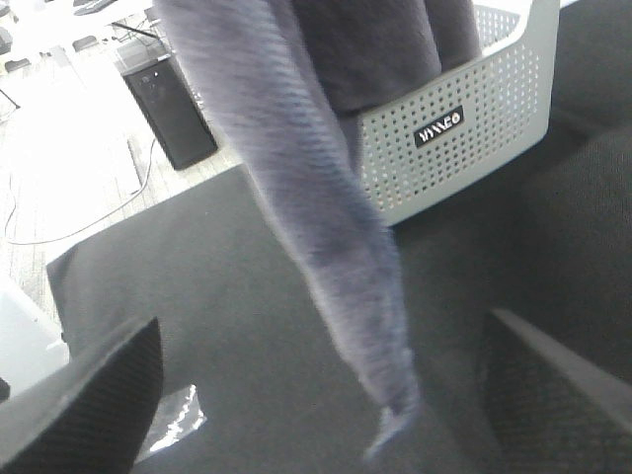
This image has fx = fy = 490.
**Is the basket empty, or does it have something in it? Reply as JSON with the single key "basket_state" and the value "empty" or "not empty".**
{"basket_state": "not empty"}

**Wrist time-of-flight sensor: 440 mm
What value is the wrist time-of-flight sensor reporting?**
The wrist time-of-flight sensor is reporting 440 mm.

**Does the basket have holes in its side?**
Yes, it does.

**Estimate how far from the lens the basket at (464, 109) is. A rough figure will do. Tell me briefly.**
47 centimetres.

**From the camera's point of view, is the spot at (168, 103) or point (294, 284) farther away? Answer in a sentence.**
The more distant is the spot at (168, 103).

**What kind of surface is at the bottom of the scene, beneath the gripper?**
It is a dark, black or charcoal surface that looks like cloth.

